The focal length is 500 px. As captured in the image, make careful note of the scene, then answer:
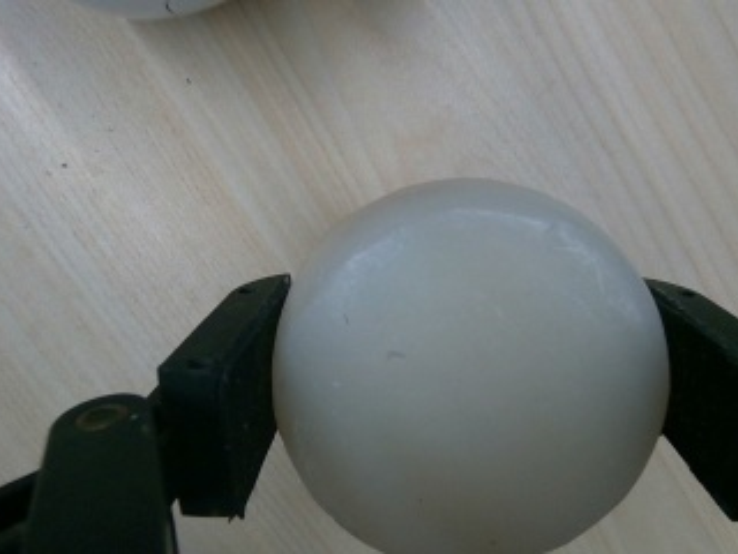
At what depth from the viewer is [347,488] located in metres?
0.079

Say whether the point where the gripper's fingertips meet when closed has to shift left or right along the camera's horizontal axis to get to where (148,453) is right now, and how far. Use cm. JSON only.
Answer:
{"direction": "left", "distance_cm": 4.4}

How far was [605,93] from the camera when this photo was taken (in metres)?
0.161

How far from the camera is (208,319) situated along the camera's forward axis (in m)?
0.081

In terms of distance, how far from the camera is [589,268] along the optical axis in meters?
0.072

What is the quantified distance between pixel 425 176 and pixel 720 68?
0.112 metres

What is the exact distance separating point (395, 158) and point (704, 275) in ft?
0.385

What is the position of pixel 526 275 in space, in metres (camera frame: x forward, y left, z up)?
(0.071, -0.023, 0.000)

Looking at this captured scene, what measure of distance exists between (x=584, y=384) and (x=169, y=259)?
0.128 metres

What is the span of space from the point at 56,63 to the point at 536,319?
0.156 m

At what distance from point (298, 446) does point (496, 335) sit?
0.036m

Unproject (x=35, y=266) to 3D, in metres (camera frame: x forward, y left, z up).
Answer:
(0.156, 0.097, 0.003)

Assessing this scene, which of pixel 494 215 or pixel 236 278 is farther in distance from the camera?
pixel 236 278

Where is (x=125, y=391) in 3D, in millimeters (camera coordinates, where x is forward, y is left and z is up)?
(160, 74, -35)

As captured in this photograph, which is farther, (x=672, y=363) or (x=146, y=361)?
(x=146, y=361)

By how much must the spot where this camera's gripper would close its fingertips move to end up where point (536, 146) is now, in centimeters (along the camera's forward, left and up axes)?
(5.0, -3.6, 5.0)

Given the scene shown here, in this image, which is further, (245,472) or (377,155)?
(377,155)

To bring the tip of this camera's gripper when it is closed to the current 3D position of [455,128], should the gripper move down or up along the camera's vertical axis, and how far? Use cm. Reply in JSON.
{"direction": "up", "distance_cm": 5.4}

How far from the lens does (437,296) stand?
0.072 metres

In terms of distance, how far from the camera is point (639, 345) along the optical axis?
0.073m

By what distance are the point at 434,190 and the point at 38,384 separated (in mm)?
143

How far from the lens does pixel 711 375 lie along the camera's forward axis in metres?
0.070

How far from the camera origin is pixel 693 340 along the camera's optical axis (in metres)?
0.074

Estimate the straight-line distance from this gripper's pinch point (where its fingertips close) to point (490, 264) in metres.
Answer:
0.040

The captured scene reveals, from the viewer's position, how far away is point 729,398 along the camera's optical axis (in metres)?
0.066
